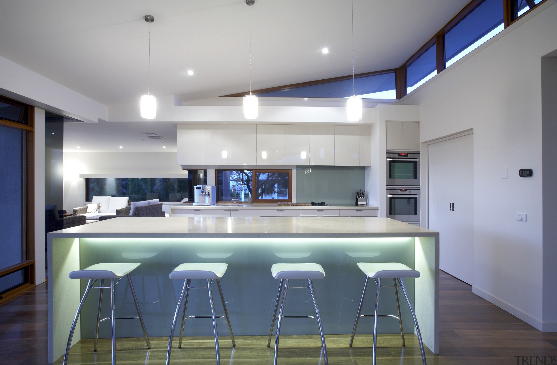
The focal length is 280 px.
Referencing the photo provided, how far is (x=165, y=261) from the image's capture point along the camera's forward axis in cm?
224

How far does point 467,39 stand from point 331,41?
63.4 inches

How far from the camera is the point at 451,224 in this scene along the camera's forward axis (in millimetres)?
3707

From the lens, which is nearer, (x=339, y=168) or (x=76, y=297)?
(x=76, y=297)

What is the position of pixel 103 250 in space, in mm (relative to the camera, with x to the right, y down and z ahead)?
(-1420, 553, 2235)

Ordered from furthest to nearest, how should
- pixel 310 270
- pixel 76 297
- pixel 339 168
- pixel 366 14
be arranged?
pixel 339 168, pixel 366 14, pixel 76 297, pixel 310 270

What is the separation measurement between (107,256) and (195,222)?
73cm

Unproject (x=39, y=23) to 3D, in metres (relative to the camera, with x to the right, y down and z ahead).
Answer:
(-2.00, -1.33, 2.30)

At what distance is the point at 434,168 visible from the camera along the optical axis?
13.5 ft

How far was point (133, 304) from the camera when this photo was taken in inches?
88.8

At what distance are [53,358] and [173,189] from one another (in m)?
6.89

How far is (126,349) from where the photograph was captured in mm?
2097

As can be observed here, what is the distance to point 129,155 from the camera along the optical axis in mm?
8457

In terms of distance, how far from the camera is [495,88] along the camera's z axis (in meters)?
2.81

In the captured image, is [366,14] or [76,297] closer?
[76,297]

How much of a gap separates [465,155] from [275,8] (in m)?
2.80

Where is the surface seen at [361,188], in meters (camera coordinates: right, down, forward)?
(1.52, 0.10, 5.03)

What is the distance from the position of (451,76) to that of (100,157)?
30.1 ft

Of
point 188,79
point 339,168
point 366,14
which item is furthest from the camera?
point 339,168

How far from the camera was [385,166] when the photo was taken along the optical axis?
436 cm

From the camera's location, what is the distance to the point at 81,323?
2.24 metres

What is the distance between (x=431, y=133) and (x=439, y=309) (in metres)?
2.45

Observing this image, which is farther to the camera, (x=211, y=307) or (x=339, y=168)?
(x=339, y=168)
